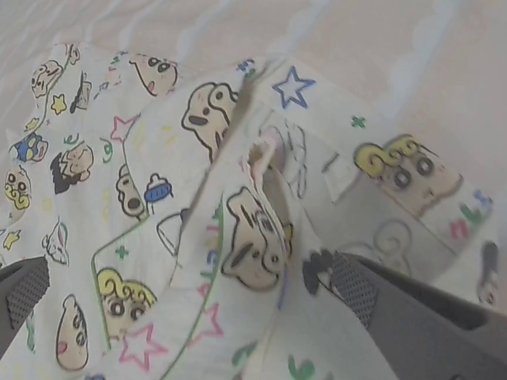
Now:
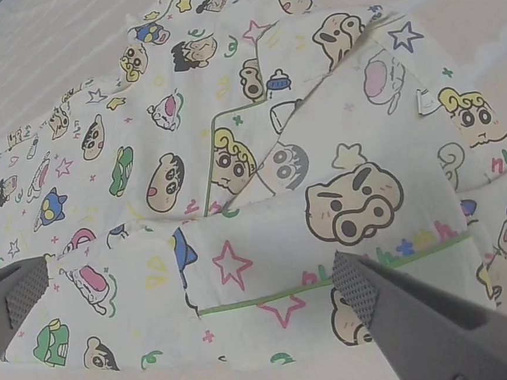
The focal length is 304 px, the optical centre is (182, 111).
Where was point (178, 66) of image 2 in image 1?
[57, 186]
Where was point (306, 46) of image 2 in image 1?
[177, 137]
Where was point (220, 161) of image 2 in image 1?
[113, 310]
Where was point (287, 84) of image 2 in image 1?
[168, 190]
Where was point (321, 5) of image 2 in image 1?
[188, 75]
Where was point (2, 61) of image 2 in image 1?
out of view
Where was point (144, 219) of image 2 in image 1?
out of view
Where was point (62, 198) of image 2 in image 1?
out of view
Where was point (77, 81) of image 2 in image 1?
out of view
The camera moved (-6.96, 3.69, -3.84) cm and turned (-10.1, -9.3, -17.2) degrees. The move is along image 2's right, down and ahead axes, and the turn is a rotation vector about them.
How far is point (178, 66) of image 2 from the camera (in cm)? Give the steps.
In image 1: (57, 186)
Lens distortion: too large to triangulate
Depth by eye ≈ 30.4 cm
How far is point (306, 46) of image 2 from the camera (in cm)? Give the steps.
In image 1: (177, 137)
Lens distortion: too large to triangulate
Depth by eye ≈ 22.4 cm
